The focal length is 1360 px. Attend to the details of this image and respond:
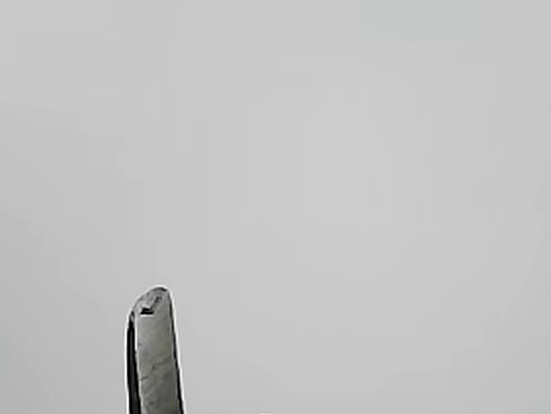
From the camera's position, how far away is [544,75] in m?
0.366

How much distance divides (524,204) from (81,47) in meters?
0.142

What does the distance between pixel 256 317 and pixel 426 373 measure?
0.060 meters

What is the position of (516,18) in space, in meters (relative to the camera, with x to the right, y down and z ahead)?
(0.064, -0.051, 0.356)

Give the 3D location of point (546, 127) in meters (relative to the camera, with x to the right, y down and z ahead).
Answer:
(0.075, -0.022, 0.371)

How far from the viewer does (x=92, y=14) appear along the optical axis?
0.296m

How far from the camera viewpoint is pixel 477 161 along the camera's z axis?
0.361m

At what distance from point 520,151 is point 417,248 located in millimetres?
42

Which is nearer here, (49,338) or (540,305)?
(49,338)

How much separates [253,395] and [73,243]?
66 millimetres

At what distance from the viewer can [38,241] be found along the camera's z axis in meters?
0.302

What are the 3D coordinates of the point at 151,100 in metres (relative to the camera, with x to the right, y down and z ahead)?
(-0.029, -0.024, 0.309)

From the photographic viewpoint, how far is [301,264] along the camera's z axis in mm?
339

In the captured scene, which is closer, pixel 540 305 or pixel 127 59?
pixel 127 59

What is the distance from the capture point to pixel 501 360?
38.5 cm

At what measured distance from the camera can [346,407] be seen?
358mm

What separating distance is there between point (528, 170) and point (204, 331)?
106mm

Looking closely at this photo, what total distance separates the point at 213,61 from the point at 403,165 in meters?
0.063

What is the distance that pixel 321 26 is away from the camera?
1.070 ft

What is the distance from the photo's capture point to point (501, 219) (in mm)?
371
